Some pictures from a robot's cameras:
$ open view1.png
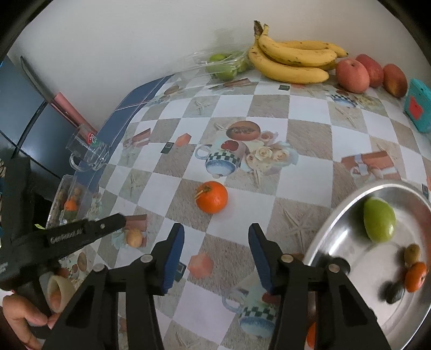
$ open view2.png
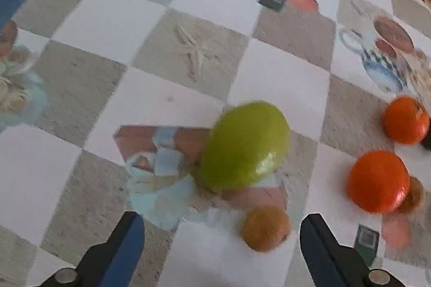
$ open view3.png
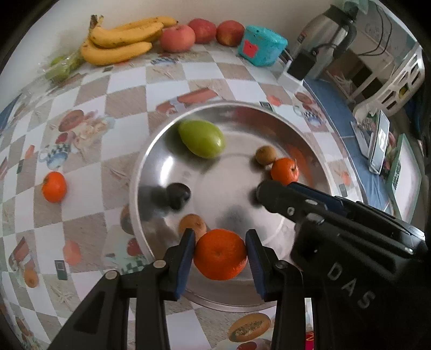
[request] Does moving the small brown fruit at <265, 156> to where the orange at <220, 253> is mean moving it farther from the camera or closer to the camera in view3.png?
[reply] closer
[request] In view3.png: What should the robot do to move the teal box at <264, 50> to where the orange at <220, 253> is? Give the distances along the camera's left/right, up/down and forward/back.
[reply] left 3.7 inches, then down 13.1 inches, then back 5.4 inches
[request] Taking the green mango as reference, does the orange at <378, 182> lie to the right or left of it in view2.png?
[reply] right
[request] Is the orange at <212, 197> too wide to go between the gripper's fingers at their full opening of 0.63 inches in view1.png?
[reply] yes
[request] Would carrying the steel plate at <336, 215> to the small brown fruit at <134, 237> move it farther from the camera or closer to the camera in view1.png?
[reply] farther
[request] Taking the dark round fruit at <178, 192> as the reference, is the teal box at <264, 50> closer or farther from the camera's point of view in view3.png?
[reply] farther
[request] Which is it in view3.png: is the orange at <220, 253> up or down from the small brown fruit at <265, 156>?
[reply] down
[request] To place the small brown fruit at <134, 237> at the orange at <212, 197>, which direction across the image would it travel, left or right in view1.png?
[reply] right
